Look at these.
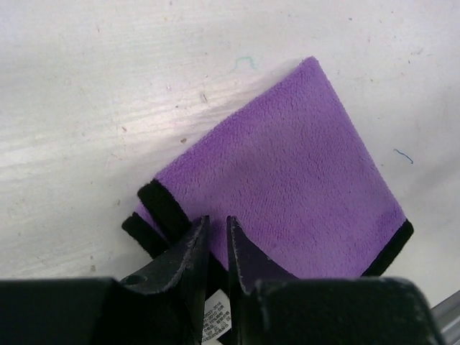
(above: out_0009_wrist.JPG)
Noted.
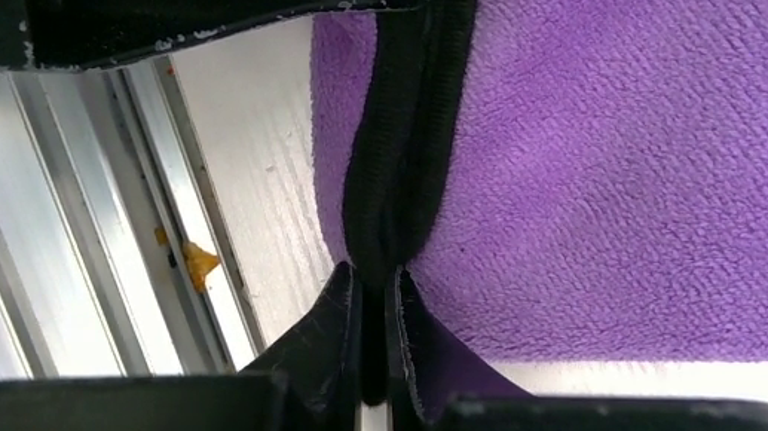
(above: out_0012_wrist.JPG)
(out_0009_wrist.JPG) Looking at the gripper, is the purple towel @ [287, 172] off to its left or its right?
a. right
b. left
a
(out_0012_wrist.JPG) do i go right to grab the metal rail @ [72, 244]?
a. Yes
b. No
b
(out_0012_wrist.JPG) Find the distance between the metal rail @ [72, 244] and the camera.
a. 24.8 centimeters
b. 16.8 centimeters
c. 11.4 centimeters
b
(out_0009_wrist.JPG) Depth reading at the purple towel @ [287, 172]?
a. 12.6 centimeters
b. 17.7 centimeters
b
